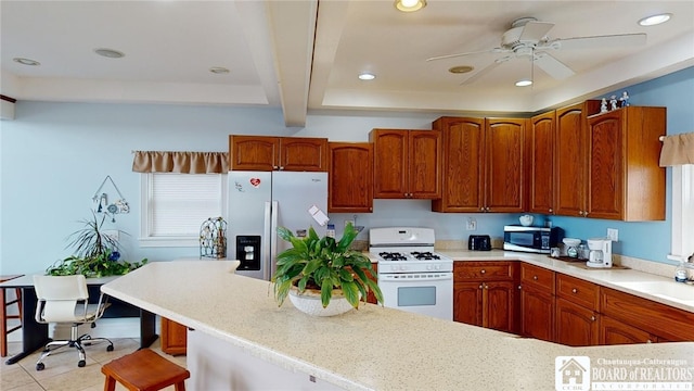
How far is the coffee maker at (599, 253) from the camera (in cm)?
343.2
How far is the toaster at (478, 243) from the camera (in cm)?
450.0
